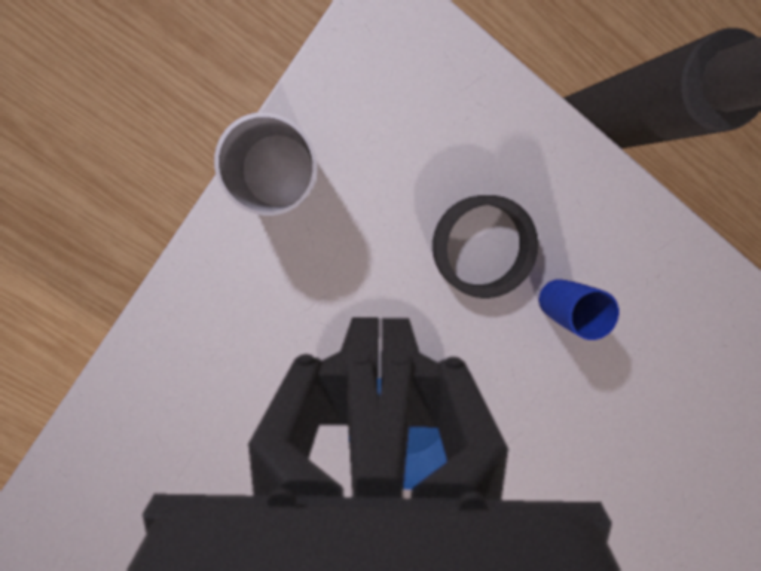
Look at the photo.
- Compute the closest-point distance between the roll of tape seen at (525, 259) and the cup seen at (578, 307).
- approx. 3 centimeters
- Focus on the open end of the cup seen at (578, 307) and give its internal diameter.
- approx. 4 centimeters
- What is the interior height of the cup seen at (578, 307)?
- approx. 6 centimeters
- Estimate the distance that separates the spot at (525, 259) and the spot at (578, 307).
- approx. 8 centimeters
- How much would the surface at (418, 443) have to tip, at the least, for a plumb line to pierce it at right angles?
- approx. 1 deg
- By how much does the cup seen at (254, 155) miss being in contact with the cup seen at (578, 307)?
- approx. 24 centimeters
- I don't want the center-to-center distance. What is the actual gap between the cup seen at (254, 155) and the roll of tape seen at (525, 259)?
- approx. 12 centimeters
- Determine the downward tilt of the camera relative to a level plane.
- approx. 78 deg
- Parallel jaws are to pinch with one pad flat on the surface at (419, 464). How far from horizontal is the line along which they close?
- approx. 44 deg
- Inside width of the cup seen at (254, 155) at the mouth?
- approx. 7 centimeters
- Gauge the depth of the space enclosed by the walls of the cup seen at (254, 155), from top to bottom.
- approx. 8 centimeters
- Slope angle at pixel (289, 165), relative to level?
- approx. 0 deg
